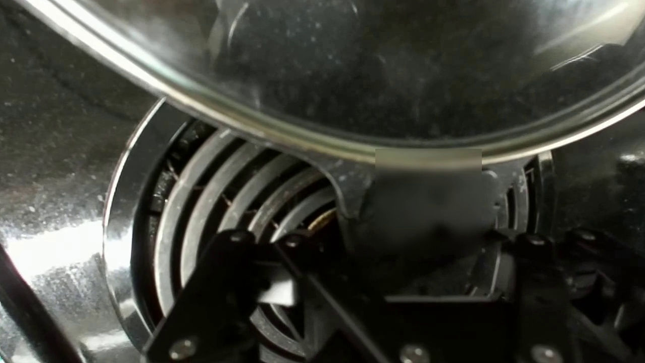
Q1. Estimate the distance between the camera and the surface at (39, 181). Measure in metres. Answer in a sentence.
A1. The range from the camera to the surface at (39, 181) is 0.15 m.

Q2. what's the real distance the surface at (10, 242) to the surface at (392, 213)
Measure in metres. Answer in a sentence.
A2. The estimated distance from the surface at (392, 213) to the surface at (10, 242) is 0.16 m.

Q3. Is the surface at (249, 194) less than 0.3 m out from the lens? Reply YES or NO.
A3. YES.

Q4. I want to know how far the surface at (10, 242) is from the camera. Measure in metres. Answer in a sentence.
A4. Along the camera's viewing axis, the surface at (10, 242) is 0.15 m out.

Q5. Let me know whether the surface at (392, 213) is farther from the camera than 0.05 m. Reply YES or NO.
A5. YES.

